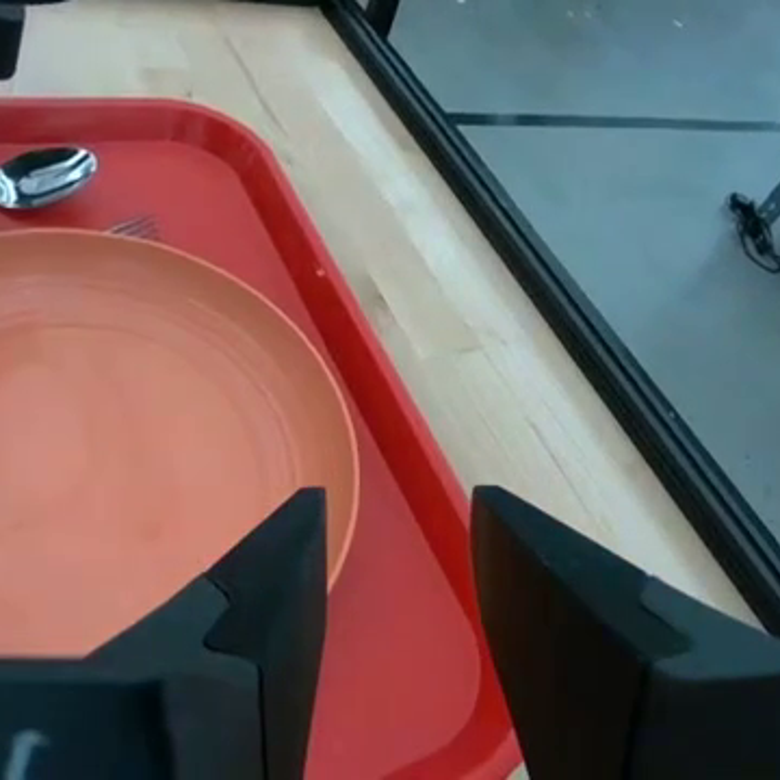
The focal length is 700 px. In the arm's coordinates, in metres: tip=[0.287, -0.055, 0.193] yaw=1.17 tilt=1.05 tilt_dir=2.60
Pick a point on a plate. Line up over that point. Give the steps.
Plate: at (44, 410)
Going straight down, the gripper lands at: (227, 765)
Gap right in the image: about -0.099 m
Gap up in the image: about 0.139 m
Image right, in the arm's axes = (cos(yaw), sin(yaw)) = (cos(1.17), sin(1.17)) = (0.390, 0.921)
Image up, in the arm's axes = (-sin(yaw), cos(yaw)) = (-0.921, 0.390)
Move = gap right * image right + gap up * image up = -0.099 * (0.390, 0.921) + 0.139 * (-0.921, 0.390) = (-0.167, -0.037) m
Goal = tip + move = (0.287, -0.055) + (-0.167, -0.037) = (0.120, -0.092) m
Length of the move = sqrt((-0.167)^2 + (-0.037)^2) = 0.171 m
Lined up to begin with (within 0.02 m)? 0.171 >= 0.02, so no
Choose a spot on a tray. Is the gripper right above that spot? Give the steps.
Tray: at (408, 703)
Going straight down, the gripper lands at: (227, 765)
Gap right in the image: about 0.074 m
Gap up in the image: about 0.027 m
Image right, in the arm's axes = (cos(yaw), sin(yaw)) = (cos(1.17), sin(1.17)) = (0.390, 0.921)
Image up, in the arm's axes = (-sin(yaw), cos(yaw)) = (-0.921, 0.390)
Move = gap right * image right + gap up * image up = 0.074 * (0.390, 0.921) + 0.027 * (-0.921, 0.390) = (0.004, 0.079) m
Goal = tip + move = (0.287, -0.055) + (0.004, 0.079) = (0.291, 0.024) m
Length of the move = sqrt(0.004^2 + 0.079^2) = 0.079 m
Lined up (within 0.02 m)? 0.079 >= 0.02, so no
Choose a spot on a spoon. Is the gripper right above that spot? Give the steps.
Spoon: at (44, 174)
Going straight down, the gripper lands at: (227, 765)
Gap right in the image: about -0.134 m
Gap up in the image: about 0.286 m
Image right, in the arm's axes = (cos(yaw), sin(yaw)) = (cos(1.17), sin(1.17)) = (0.390, 0.921)
Image up, in the arm's axes = (-sin(yaw), cos(yaw)) = (-0.921, 0.390)
Move = gap right * image right + gap up * image up = -0.134 * (0.390, 0.921) + 0.286 * (-0.921, 0.390) = (-0.316, -0.012) m
Goal = tip + move = (0.287, -0.055) + (-0.316, -0.012) = (-0.029, -0.067) m
Length of the move = sqrt((-0.316)^2 + (-0.012)^2) = 0.316 m
Lined up (within 0.02 m)? 0.316 >= 0.02, so no
